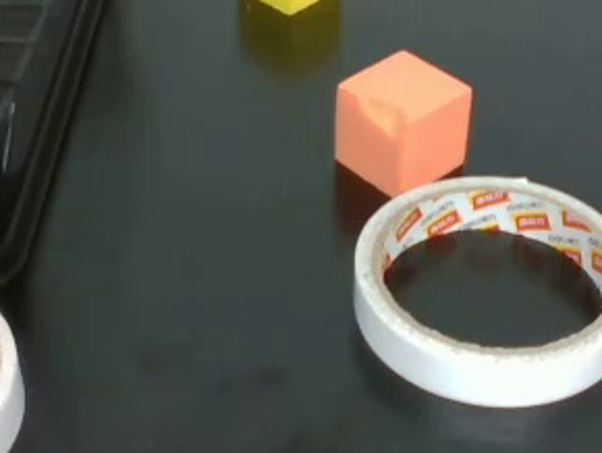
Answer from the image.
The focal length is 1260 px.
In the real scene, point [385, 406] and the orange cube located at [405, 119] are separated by 125 mm, point to point.
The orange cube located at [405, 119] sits 499 mm from the camera.
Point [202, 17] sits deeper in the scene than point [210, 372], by 177 mm.
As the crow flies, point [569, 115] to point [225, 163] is 158 mm.
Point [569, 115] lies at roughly 568 mm from the camera.
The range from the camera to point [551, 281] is 486 mm.
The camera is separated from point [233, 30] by 609 mm.
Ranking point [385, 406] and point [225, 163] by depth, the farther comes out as point [225, 163].
